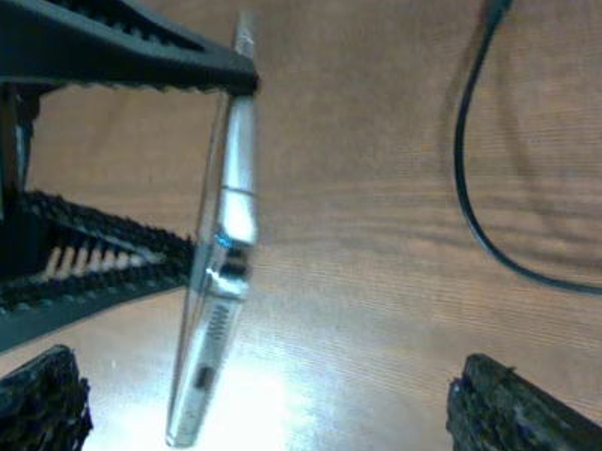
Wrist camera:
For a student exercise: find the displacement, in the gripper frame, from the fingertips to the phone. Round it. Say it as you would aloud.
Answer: one centimetre to the left, then two centimetres up, then zero centimetres forward
